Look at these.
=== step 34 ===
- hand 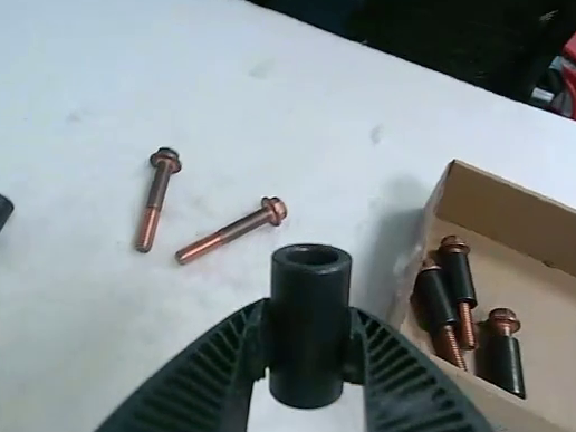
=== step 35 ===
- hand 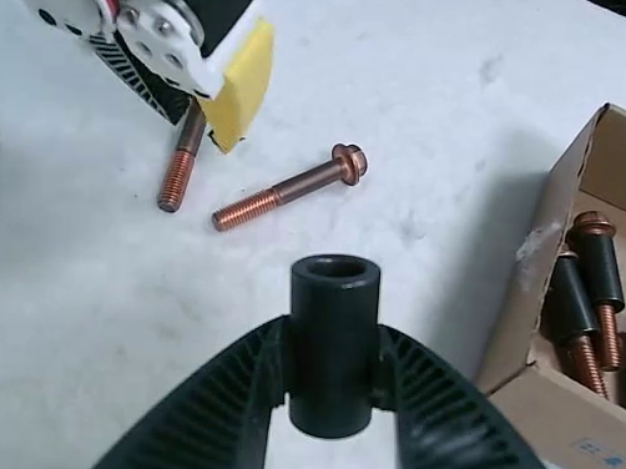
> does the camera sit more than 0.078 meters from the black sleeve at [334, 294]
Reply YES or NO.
YES
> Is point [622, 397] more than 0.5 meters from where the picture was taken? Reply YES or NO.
NO
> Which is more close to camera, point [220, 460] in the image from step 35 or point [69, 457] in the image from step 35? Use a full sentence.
Between point [220, 460] in the image from step 35 and point [69, 457] in the image from step 35, the one more in the foreground is point [220, 460] in the image from step 35.
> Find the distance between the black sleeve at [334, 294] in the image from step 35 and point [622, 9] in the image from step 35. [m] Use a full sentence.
A straight line from the black sleeve at [334, 294] in the image from step 35 to point [622, 9] in the image from step 35 would be 0.648 meters long.
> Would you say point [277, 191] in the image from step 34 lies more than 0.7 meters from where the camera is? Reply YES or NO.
NO
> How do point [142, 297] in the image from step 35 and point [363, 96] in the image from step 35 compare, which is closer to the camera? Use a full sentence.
Looking at point [142, 297] in the image from step 35 and point [363, 96] in the image from step 35, what sits nearer the lens is point [142, 297] in the image from step 35.
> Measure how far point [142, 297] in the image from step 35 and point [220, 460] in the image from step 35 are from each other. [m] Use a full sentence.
The direct distance between point [142, 297] in the image from step 35 and point [220, 460] in the image from step 35 works out to 0.145 meters.
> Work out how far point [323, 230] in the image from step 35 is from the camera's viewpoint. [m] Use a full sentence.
The estimated depth of point [323, 230] in the image from step 35 from the camera is 0.250 meters.
